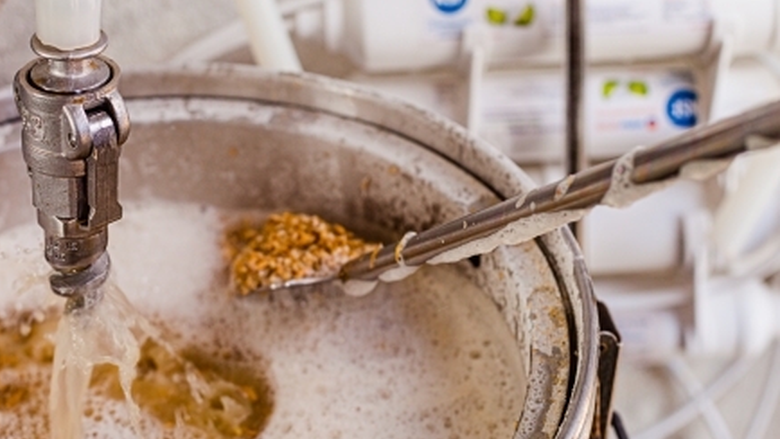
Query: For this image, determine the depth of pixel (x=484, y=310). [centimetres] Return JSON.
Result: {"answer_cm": 86.8}
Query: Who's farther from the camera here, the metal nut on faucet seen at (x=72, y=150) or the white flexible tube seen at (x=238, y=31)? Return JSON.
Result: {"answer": "white flexible tube"}
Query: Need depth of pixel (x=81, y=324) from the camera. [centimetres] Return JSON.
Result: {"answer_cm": 81.7}
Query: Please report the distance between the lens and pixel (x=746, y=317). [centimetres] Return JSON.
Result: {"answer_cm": 121.3}
